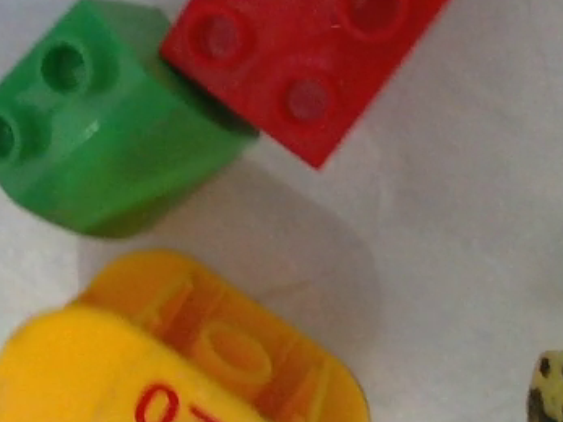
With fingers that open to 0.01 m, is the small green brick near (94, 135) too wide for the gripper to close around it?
Yes
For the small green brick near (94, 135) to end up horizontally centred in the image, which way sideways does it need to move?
Right
